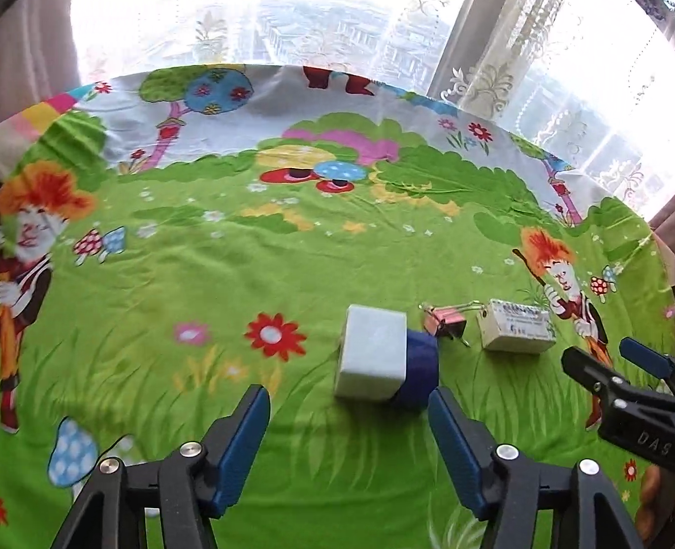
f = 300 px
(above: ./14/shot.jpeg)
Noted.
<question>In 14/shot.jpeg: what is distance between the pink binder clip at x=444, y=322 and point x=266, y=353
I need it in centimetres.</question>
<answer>11.9</answer>
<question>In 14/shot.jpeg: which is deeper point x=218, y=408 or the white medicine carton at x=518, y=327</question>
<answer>white medicine carton at x=518, y=327</answer>
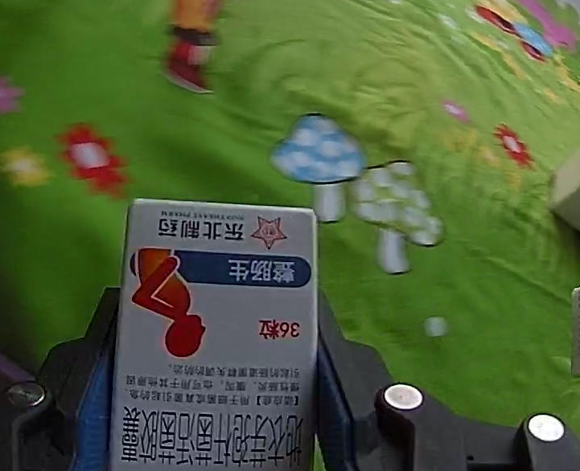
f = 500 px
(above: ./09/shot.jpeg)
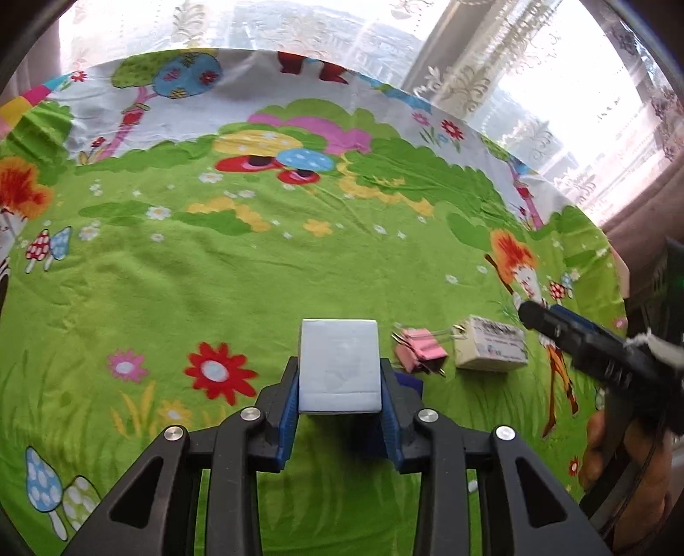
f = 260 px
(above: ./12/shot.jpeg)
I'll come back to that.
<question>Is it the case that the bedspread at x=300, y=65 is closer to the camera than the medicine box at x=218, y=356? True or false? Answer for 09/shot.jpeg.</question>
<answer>False.</answer>
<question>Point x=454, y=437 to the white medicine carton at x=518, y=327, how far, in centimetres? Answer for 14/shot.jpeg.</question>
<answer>16.2</answer>
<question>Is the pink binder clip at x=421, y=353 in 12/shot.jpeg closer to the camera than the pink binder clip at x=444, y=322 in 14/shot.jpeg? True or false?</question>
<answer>True.</answer>
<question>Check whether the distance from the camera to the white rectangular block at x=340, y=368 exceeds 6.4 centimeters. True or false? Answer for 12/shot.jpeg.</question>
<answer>True.</answer>
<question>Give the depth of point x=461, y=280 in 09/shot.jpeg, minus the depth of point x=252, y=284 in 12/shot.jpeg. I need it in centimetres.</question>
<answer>10.3</answer>
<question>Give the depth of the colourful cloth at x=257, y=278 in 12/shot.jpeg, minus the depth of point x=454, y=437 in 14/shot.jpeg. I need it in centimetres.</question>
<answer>8.1</answer>
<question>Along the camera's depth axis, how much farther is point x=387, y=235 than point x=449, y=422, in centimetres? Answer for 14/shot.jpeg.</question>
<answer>18.5</answer>
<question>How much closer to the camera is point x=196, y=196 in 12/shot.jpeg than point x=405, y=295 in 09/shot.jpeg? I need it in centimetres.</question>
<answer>6.7</answer>
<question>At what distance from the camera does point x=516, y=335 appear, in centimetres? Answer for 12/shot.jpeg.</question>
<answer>18.0</answer>
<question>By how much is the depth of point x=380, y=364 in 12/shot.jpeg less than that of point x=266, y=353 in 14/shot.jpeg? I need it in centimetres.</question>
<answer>7.2</answer>
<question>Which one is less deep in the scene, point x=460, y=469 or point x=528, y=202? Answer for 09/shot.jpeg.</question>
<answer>point x=460, y=469</answer>
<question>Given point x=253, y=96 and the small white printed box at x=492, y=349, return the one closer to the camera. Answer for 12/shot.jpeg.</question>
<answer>small white printed box at x=492, y=349</answer>
